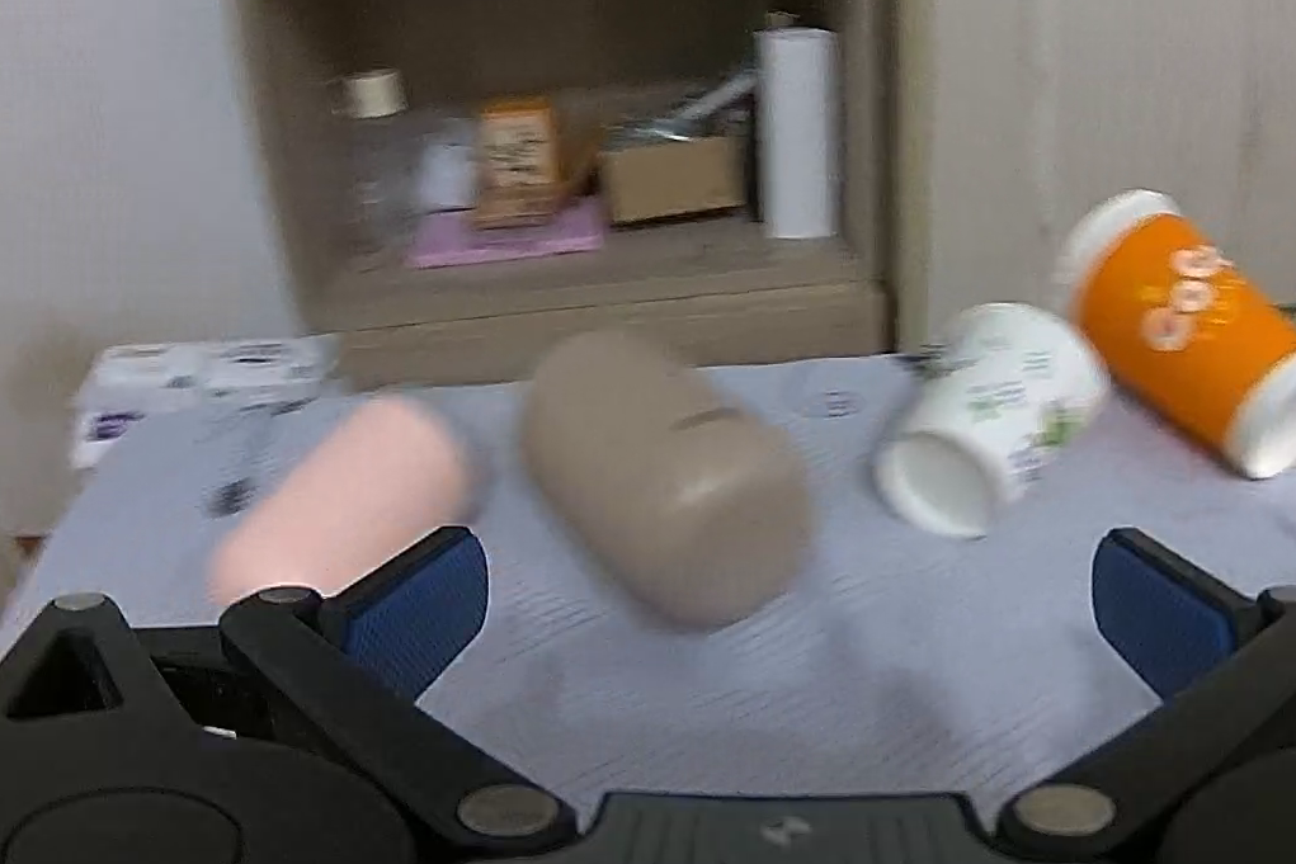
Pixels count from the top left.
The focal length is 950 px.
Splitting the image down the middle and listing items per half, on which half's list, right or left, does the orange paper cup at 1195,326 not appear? left
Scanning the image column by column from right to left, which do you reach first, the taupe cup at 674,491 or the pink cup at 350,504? the taupe cup
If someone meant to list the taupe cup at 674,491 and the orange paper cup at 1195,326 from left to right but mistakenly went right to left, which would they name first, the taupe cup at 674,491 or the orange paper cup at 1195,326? the orange paper cup
